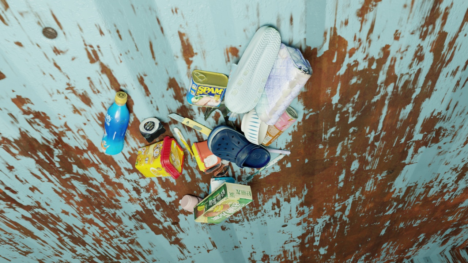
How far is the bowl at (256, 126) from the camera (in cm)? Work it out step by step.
Opposite edges: (243, 115), (264, 139)
Real size ≈ 9.5 cm
Size in pixels = sqrt((264 - 243)^2 + (139 - 115)^2) = 32 px
Focal length ≈ 340 px
Distance = focal length * real size / size in pixels = 340 * 9.5 / 32 = 100.9 cm
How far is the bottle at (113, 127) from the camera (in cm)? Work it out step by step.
Opposite edges: (121, 91), (110, 155)
Real size ≈ 18.3 cm
Size in pixels = sqrt((121 - 110)^2 + (155 - 91)^2) = 65 px
Distance = focal length * real size / size in pixels = 340 * 18.3 / 65 = 95.7 cm
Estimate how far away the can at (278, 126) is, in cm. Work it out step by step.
Opposite edges: (261, 143), (295, 110)
Real size ≈ 15.2 cm
Size in pixels = sqrt((295 - 261)^2 + (143 - 110)^2) = 47 px
Distance = focal length * real size / size in pixels = 340 * 15.2 / 47 = 110.0 cm
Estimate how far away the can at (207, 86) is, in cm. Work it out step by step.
Opposite edges: (188, 88), (226, 88)
Real size ≈ 10.3 cm
Size in pixels = 226 - 188 = 38 px
Distance = focal length * real size / size in pixels = 340 * 10.3 / 38 = 92.2 cm
